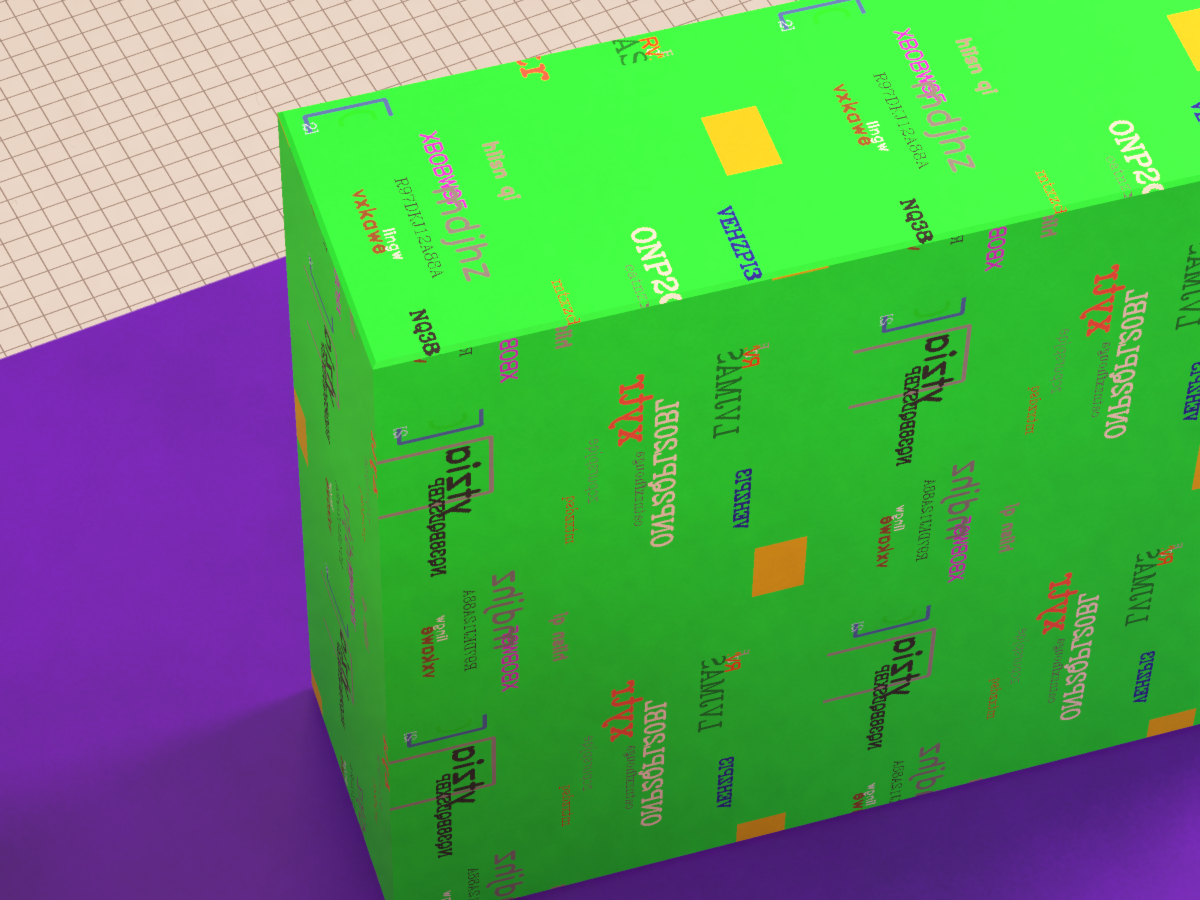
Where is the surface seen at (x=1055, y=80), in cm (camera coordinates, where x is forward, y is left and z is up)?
(77.5, -7.9, 6.4)

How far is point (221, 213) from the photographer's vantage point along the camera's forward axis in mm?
1842

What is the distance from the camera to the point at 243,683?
89.6 centimetres

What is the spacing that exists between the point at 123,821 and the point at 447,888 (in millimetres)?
68

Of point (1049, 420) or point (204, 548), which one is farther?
point (204, 548)

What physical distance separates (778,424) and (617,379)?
0.121 feet

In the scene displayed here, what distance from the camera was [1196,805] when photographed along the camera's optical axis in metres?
0.880

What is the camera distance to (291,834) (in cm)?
87.3

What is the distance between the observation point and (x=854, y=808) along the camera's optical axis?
34.50 inches

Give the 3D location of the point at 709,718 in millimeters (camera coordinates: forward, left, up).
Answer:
(837, -20, -50)

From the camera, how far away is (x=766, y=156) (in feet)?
2.501

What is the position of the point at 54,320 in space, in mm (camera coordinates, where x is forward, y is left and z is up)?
(1804, 220, 52)

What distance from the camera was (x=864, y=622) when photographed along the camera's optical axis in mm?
829

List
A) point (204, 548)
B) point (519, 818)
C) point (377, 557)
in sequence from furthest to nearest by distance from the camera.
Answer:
point (204, 548) > point (519, 818) > point (377, 557)

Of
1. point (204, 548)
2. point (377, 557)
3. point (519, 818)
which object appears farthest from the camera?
point (204, 548)

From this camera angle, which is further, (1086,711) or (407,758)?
(1086,711)

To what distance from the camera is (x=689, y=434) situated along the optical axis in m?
0.771

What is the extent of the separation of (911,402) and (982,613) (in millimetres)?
70

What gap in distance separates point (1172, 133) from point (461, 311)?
0.128 meters

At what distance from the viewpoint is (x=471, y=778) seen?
82.8 cm

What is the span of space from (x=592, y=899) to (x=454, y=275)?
16.8cm

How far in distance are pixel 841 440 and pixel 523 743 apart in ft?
0.291
